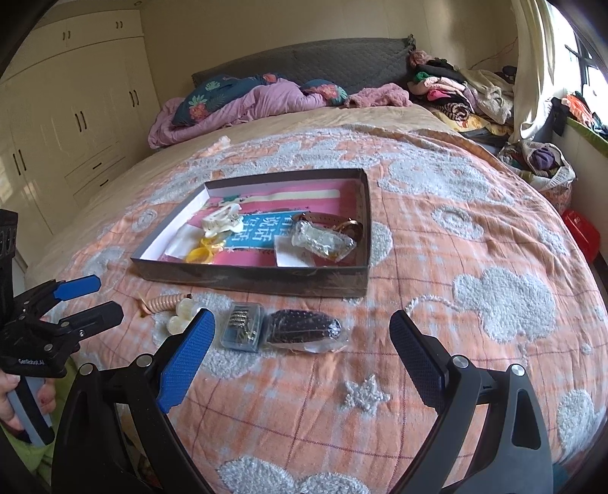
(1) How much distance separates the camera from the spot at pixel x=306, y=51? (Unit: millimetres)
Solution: That's 1492 millimetres.
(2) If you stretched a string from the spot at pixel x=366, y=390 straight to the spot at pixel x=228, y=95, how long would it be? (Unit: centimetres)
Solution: It's about 171.9 centimetres.
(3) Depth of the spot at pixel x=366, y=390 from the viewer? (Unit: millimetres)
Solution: That's 146 millimetres.
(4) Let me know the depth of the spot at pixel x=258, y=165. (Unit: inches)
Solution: Maybe 21.2 inches.
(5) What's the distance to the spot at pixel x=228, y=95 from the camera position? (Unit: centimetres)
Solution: Its depth is about 128.7 centimetres.
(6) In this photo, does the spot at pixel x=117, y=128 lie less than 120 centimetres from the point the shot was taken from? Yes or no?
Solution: no
